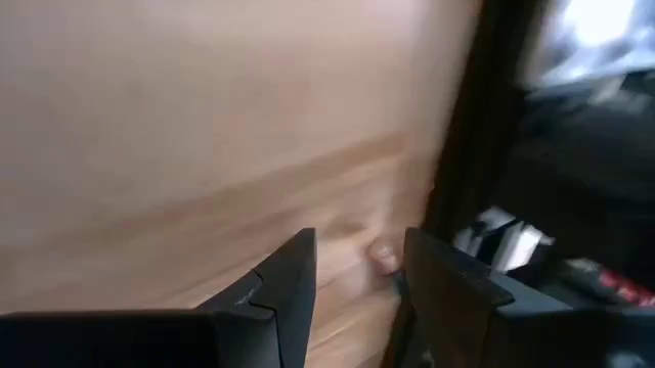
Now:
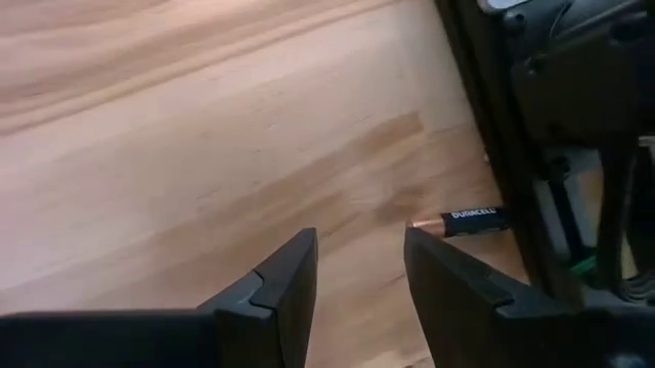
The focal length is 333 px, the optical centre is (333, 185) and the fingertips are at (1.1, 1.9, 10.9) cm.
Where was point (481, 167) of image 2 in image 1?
[423, 195]
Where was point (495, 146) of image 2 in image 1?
[448, 184]
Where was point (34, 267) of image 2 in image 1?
out of view
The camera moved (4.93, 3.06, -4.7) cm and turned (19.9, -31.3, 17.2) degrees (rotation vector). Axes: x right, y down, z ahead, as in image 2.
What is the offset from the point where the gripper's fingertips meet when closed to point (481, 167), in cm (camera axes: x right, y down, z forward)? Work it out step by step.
Match in image 1: (423, 195)
Lens distortion: small
With the camera's turn undone = (423, 195) rotated by (-19.9, 31.3, -17.2) degrees = (722, 269)
Shift in x = 722 - 481 = 241 px
Pixels from centre = 722 - 333 = 389 px
Depth = (focal length * move right - pixels from centre * move ahead) / shift = (333 * 4.93 - 389 * (-4.7)) / 241 = (1641.69 - (-1828.3)) / 241 = 3469.99 / 241 = 14.4 cm
Right of the camera = (x - centre x) * depth / focal length = (481 - 333) * 14.4 / 333 = 6.4 cm
Down from the camera = (y - centre y) * depth / focal length = (167 - 185) * 14.4 / 333 = -0.8 cm
From the fingertips = (right, down, depth) - fingertips = (6.4, -0.8, 14.4) - (1.1, 1.9, 10.9) = (5.3, -2.7, 3.5) cm
Between the fingers? no
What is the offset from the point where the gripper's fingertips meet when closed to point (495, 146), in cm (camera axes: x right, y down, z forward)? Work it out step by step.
Match in image 1: (448, 184)
Lens distortion: small
With the camera's turn undone = (448, 184) rotated by (-19.9, 31.3, -17.2) degrees = (763, 242)
Shift in x = 763 - 495 = 268 px
Pixels from centre = 763 - 333 = 430 px
Depth = (focal length * move right - pixels from centre * move ahead) / shift = (333 * 4.93 - 430 * (-4.7)) / 268 = (1641.69 - (-2021)) / 268 = 3662.69 / 268 = 13.7 cm
Right of the camera = (x - centre x) * depth / focal length = (495 - 333) * 13.7 / 333 = 6.7 cm
Down from the camera = (y - centre y) * depth / focal length = (146 - 185) * 13.7 / 333 = -1.6 cm
From the fingertips = (right, down, depth) - fingertips = (6.7, -1.6, 13.7) - (1.1, 1.9, 10.9) = (5.6, -3.5, 2.8) cm
Between the fingers? no
